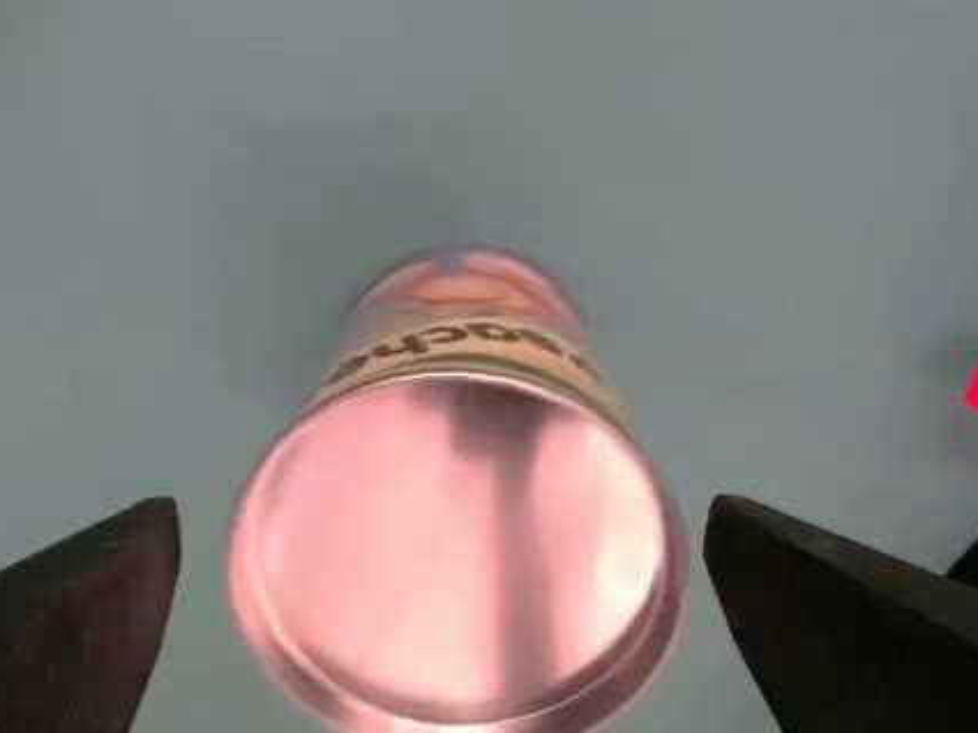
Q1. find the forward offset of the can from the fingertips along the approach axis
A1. 1.8 centimetres

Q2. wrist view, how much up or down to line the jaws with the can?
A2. 1.2 centimetres down

